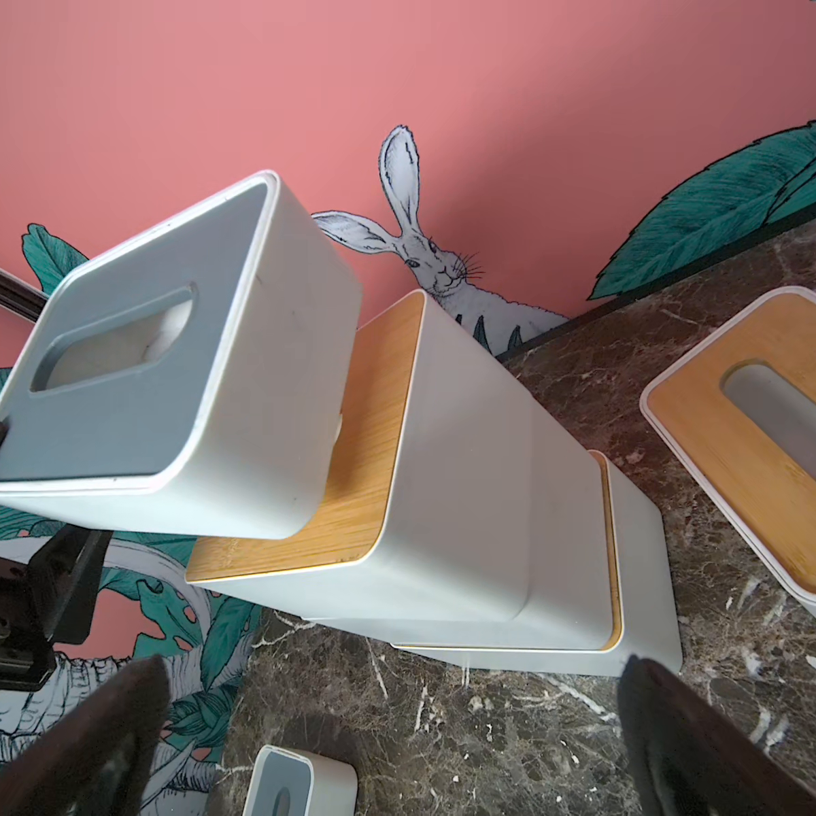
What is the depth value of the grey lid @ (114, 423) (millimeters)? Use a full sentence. The distance from the camera to the grey lid @ (114, 423) is 159mm.
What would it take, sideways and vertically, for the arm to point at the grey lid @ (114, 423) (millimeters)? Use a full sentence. Lining up the fingers on the grey lid @ (114, 423) means moving them 96mm left and 16mm up.
